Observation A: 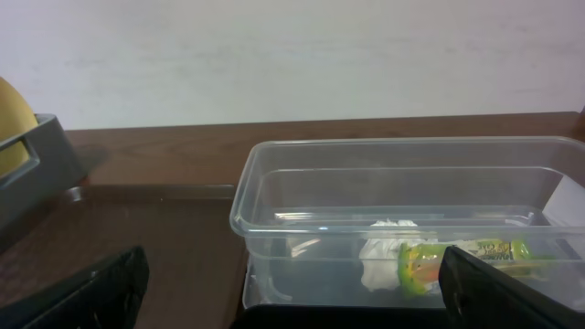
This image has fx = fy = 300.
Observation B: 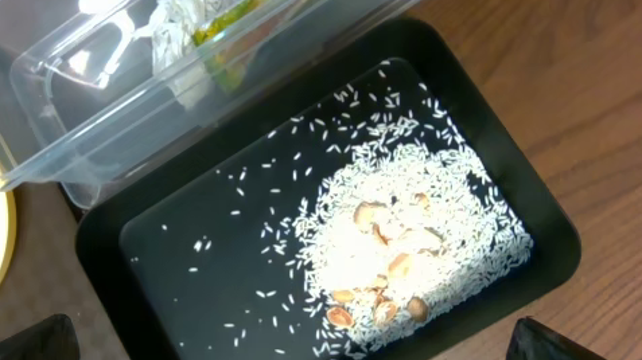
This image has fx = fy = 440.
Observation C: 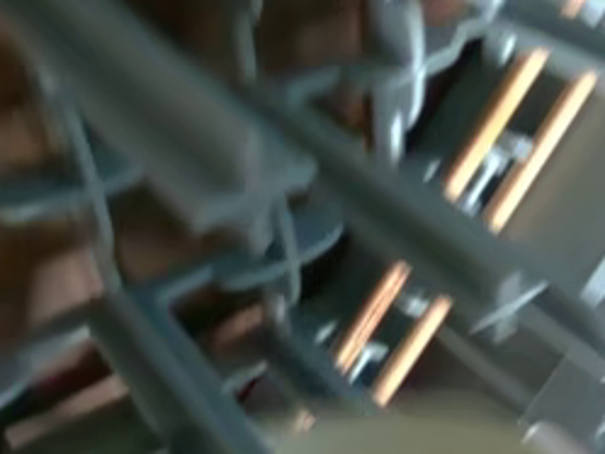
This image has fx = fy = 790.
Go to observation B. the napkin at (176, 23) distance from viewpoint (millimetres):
293
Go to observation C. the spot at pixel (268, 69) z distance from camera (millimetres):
187
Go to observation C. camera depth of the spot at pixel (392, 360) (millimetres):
239
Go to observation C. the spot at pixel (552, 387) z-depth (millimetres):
218
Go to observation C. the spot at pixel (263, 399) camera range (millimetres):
226
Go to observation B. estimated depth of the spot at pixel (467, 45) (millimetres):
314
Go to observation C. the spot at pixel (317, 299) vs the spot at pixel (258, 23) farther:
spot at pixel (317, 299)
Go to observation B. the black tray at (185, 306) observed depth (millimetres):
302
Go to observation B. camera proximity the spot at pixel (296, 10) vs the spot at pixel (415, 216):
spot at pixel (296, 10)
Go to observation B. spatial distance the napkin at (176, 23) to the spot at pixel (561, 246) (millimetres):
286
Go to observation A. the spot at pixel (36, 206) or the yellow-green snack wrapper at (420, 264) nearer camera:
yellow-green snack wrapper at (420, 264)
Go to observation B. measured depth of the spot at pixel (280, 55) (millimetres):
296
